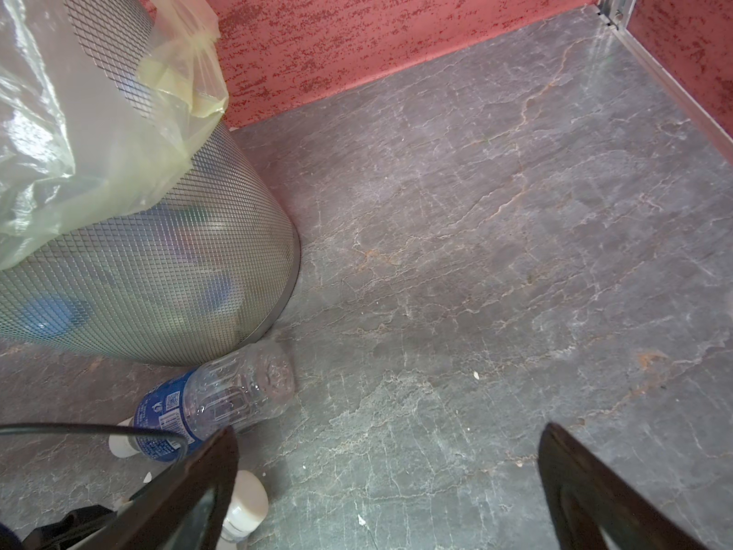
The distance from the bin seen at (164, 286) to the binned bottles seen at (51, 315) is 6.2cm.
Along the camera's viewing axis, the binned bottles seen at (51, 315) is 21.2cm out.
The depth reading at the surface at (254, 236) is 29.7cm.
